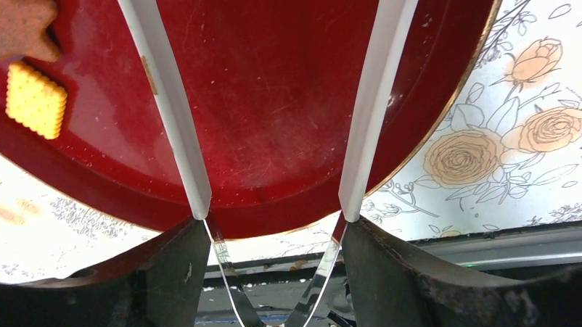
Which half, bottom or top, does the yellow square occupy after the frame is given a three-quarter turn clockwise? Bottom.
Which side, right or left, should the arm veer to avoid clipping the yellow square? Right.
